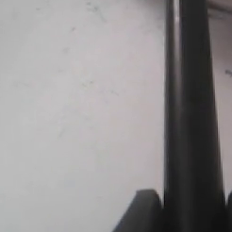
What is the distance between the camera and the surface at column 27, row 123? Answer in cm. Format: JSON -> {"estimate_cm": 17.7}
how far past the knife handle at pixel column 193, row 200 is the surface at column 94, row 109, depth-wise
Answer in cm. Format: JSON -> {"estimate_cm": 5.7}
Compute the depth of the surface at column 146, row 131 in camera coordinates. Answer in cm. Format: JSON -> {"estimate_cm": 16.3}
